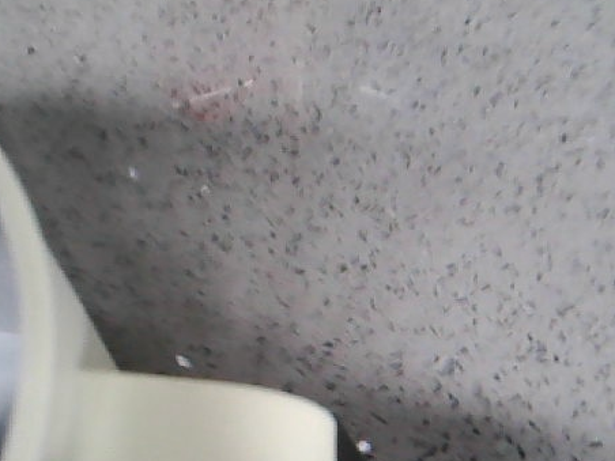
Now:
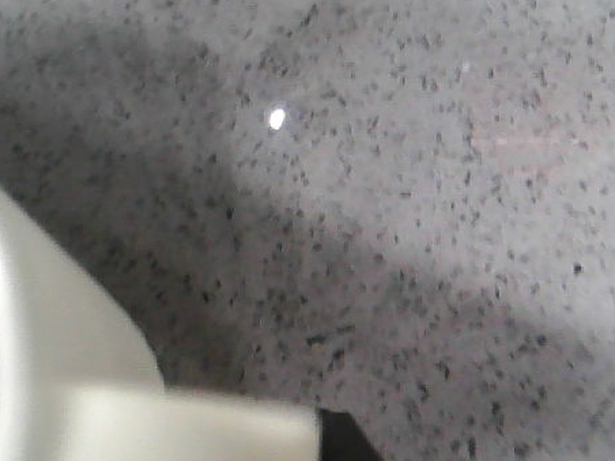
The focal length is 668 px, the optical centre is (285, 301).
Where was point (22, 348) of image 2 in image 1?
moved
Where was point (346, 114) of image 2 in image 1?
out of view
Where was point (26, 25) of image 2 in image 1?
out of view
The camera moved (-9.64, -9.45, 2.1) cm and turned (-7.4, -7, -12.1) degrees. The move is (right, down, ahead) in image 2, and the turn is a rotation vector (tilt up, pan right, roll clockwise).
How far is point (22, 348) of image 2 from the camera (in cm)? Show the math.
Match in image 1: it moved, so can't triangulate
Depth by eye ≈ 6.5 cm
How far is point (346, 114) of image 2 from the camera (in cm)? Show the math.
Match in image 1: out of view, so can't triangulate
Depth by eye ≈ 17.2 cm
